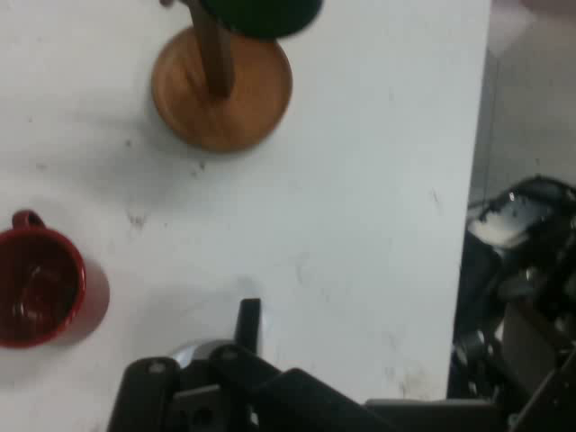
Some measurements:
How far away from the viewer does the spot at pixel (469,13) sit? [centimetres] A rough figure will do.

63

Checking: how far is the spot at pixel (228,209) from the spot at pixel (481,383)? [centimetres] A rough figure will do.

54

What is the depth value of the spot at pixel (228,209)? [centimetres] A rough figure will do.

56

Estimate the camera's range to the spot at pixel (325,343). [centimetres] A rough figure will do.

53

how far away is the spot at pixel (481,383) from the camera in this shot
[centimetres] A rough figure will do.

86

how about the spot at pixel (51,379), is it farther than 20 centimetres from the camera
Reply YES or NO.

YES.

